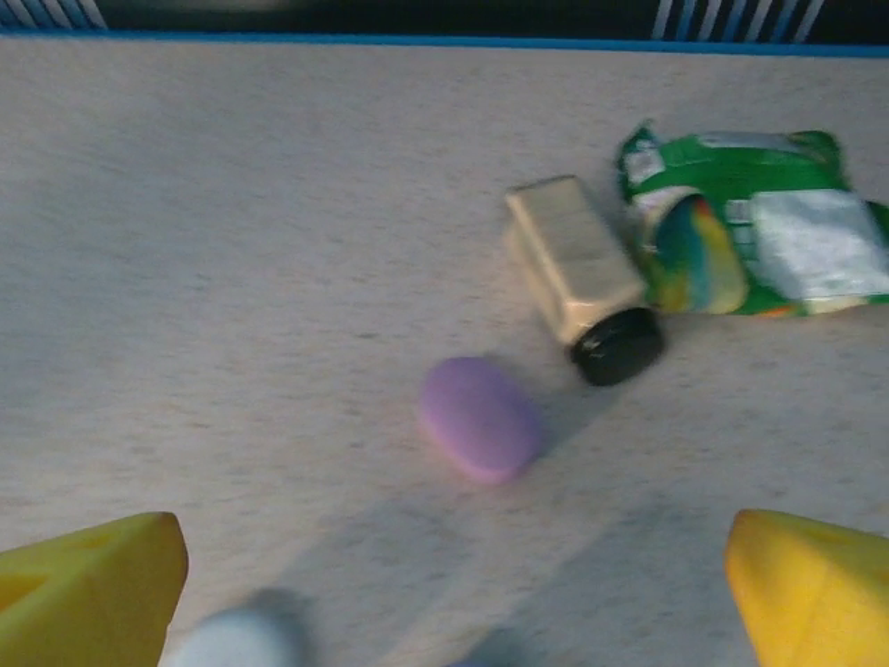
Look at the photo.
If this photo were flipped upside down, would the black cap at column 618, row 348 appear below the green snack packet at column 749, row 238?
[a] yes
[b] no
[b]
If objects were handed over in order from the top of the image to the bottom, which of the black cap at column 618, row 348 or the green snack packet at column 749, row 238 would be handed over first?
[a] the black cap
[b] the green snack packet
[b]
In a horizontally flipped print of this photo, which half, right or left, should you tell a friend to check for the black cap at column 618, row 348?
[a] right
[b] left
[b]
Sliding the camera sideways to centre the black cap at column 618, row 348, which way should it move, right or left?
[a] right
[b] left
[a]
